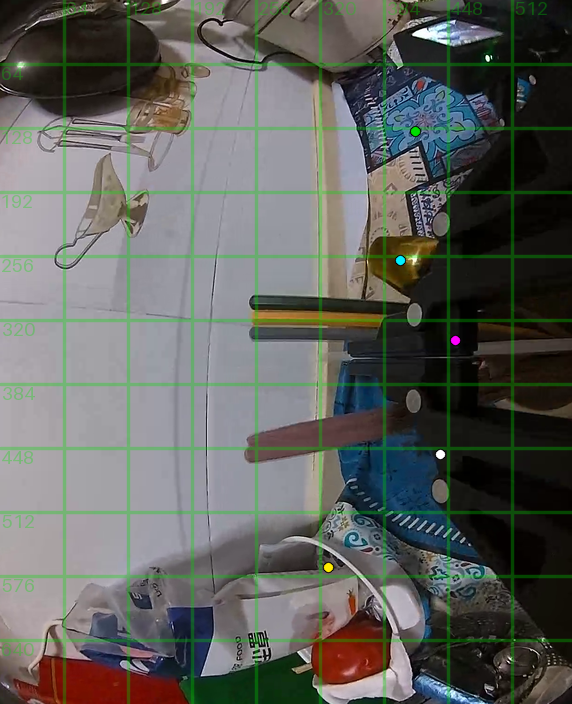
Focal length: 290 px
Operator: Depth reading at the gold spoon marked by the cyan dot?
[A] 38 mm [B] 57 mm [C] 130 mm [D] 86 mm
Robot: [C]
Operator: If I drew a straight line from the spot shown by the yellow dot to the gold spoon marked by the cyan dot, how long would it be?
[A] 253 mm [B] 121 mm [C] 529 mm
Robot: [A]
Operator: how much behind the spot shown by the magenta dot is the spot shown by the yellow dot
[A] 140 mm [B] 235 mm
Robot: [A]
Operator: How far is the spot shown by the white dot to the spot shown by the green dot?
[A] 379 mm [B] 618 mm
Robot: [A]
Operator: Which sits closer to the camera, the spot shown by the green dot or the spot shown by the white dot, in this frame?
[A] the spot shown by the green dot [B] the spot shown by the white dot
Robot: [B]
